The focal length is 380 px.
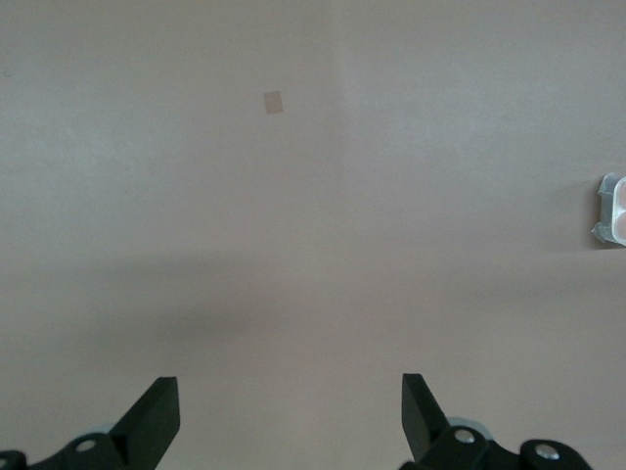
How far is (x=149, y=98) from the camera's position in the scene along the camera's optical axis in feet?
1.75

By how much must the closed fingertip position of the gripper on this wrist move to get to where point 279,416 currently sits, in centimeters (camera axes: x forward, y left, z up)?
(44.2, 4.9, -22.3)

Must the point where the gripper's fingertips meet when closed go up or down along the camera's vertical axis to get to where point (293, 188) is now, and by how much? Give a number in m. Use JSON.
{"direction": "up", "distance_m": 0.136}

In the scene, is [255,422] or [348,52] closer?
[348,52]

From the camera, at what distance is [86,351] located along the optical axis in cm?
58.6

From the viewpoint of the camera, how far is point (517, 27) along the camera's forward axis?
52.5cm

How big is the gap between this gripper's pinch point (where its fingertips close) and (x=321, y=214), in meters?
0.41

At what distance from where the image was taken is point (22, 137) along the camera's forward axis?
538 mm

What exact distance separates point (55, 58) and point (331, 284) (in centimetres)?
50.4

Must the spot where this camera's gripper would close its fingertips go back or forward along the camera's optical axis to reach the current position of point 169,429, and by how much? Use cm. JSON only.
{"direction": "back", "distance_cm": 2.4}

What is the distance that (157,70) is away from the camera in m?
0.53

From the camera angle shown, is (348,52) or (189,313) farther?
(189,313)

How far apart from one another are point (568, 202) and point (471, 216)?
14.7cm

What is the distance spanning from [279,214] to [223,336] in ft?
0.68

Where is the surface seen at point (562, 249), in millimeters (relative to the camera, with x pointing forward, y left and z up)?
(572, -376, -15)

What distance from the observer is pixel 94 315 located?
57.8 cm

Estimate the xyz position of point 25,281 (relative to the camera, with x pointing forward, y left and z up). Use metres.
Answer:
(0.569, 0.439, -0.064)

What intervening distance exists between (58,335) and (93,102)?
1.168 ft

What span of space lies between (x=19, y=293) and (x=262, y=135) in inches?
17.37

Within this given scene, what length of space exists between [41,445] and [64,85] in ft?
1.83

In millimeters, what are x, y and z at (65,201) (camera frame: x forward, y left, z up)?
(552, 369, 56)

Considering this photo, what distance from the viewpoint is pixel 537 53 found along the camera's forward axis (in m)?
0.53

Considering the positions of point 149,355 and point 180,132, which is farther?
point 149,355

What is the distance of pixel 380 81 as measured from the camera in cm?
53.4

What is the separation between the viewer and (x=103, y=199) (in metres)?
0.55
